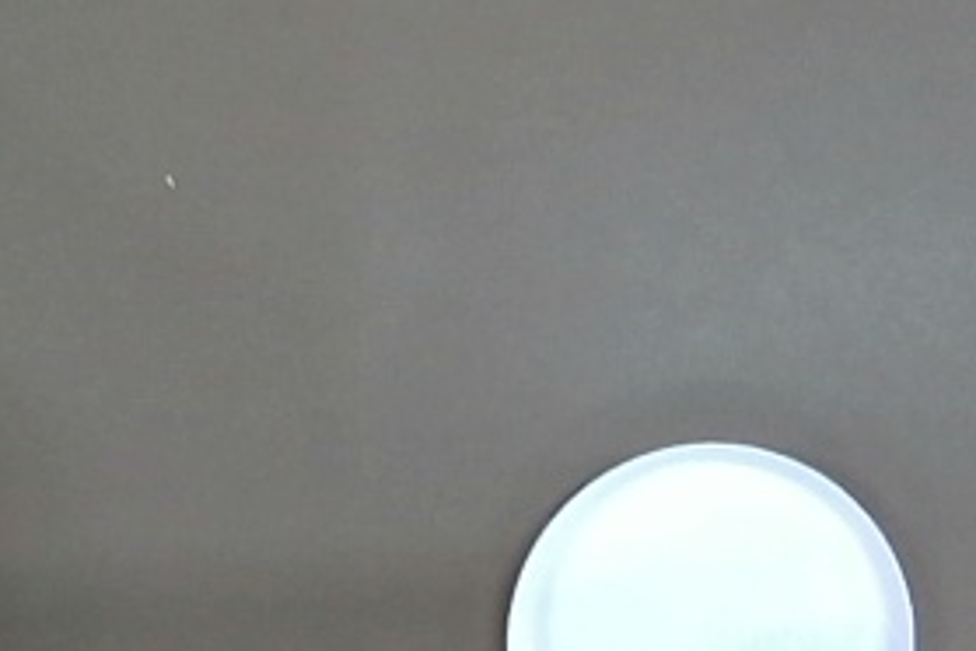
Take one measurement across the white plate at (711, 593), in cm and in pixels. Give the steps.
True size ≈ 18.5 cm
Edge pixels: (508, 645), (914, 645)
Apparent size = 914 - 508 = 406 px
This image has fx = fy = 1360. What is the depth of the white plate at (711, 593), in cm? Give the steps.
Depth = focal length · true size / apparent size = 1360 · 18.5 / 406 = 62.0 cm
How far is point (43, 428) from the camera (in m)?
0.62
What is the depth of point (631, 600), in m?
0.62
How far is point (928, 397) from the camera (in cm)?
62.4
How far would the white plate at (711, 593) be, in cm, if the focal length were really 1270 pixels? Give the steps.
Depth = focal length · true size / apparent size = 1270 · 18.5 / 406 = 57.9 cm
